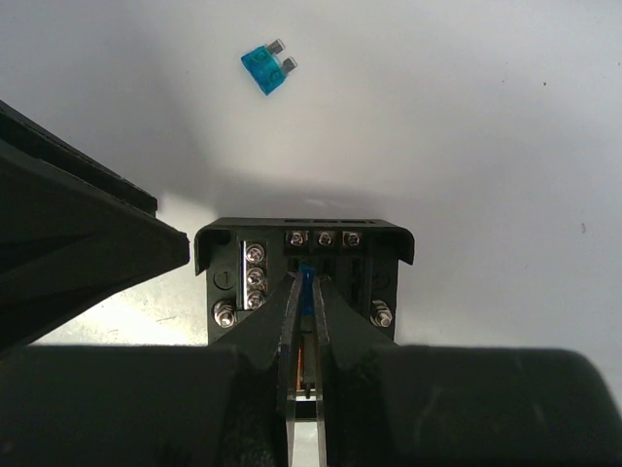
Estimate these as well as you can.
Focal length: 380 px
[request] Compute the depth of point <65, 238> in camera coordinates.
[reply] 0.115 m
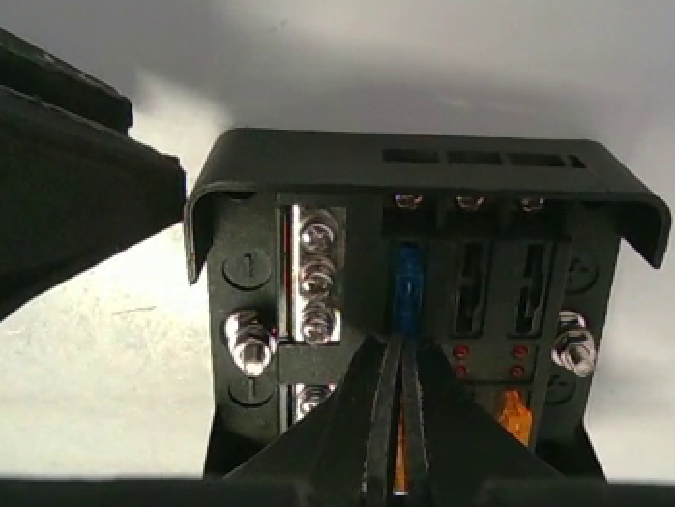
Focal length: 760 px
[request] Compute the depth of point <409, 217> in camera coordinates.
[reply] 0.145 m
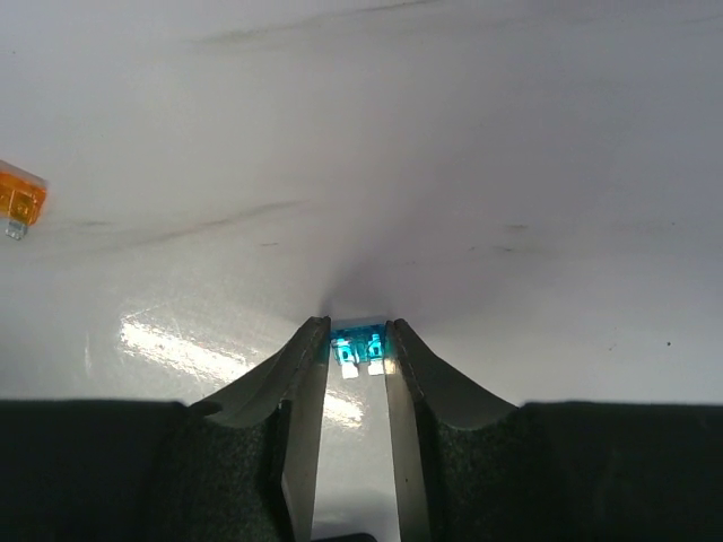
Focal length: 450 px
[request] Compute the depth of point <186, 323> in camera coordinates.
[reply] 0.150 m
